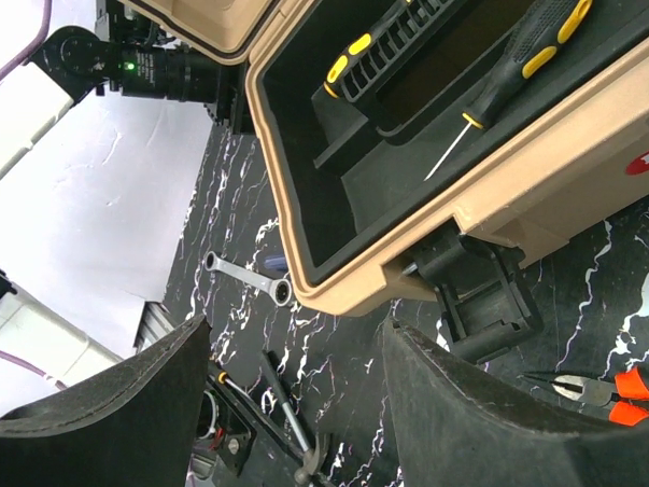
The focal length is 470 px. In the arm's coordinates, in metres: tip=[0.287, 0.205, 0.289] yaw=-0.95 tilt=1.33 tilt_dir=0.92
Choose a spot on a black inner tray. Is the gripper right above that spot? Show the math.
Black inner tray: at (355, 171)
Spot straight below the gripper: (492, 353)
Gap right in the picture ≈ -0.095 m
Gap up in the picture ≈ 0.146 m
Picture right, in the arm's axes = (cos(yaw), sin(yaw)) = (cos(-0.95), sin(-0.95)) = (0.582, -0.813)
Picture up, in the arm's axes = (-sin(yaw), cos(yaw)) = (0.813, 0.582)
Move = gap right × picture right + gap up × picture up = -0.095 × (0.582, -0.813) + 0.146 × (0.813, 0.582) = (0.063, 0.162) m
New position = tip + move = (0.287, 0.205) + (0.063, 0.162) = (0.350, 0.367) m
Length of the move = √(0.063² + 0.162²) = 0.174 m
Lined up (within 0.02 m)? 0.174 ≥ 0.02, so no
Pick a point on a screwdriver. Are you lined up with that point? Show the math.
Screwdriver: at (510, 72)
Spot straight below the gripper: (492, 353)
Gap right in the picture ≈ 0.033 m
Gap up in the picture ≈ 0.146 m
Picture right, in the arm's axes = (cos(yaw), sin(yaw)) = (cos(-0.95), sin(-0.95)) = (0.582, -0.813)
Picture up, in the arm's axes = (-sin(yaw), cos(yaw)) = (0.813, 0.582)
Move = gap right × picture right + gap up × picture up = 0.033 × (0.582, -0.813) + 0.146 × (0.813, 0.582) = (0.138, 0.058) m
New position = tip + move = (0.287, 0.205) + (0.138, 0.058) = (0.425, 0.263) m
Length of the move = √(0.138² + 0.058²) = 0.150 m
Lined up (within 0.02 m)? 0.150 ≥ 0.02, so no
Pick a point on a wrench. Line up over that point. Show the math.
Wrench: at (276, 288)
Spot straight below the gripper: (492, 353)
Gap right in the picture ≈ -0.343 m
Gap up in the picture ≈ 0.129 m
Picture right, in the arm's axes = (cos(yaw), sin(yaw)) = (cos(-0.95), sin(-0.95)) = (0.582, -0.813)
Picture up, in the arm's axes = (-sin(yaw), cos(yaw)) = (0.813, 0.582)
Move = gap right × picture right + gap up × picture up = -0.343 × (0.582, -0.813) + 0.129 × (0.813, 0.582) = (-0.095, 0.354) m
New position = tip + move = (0.287, 0.205) + (-0.095, 0.354) = (0.192, 0.559) m
Length of the move = √((-0.095)² + 0.354²) = 0.367 m
Lined up before the move (within 0.02 m)? 0.367 ≥ 0.02, so no
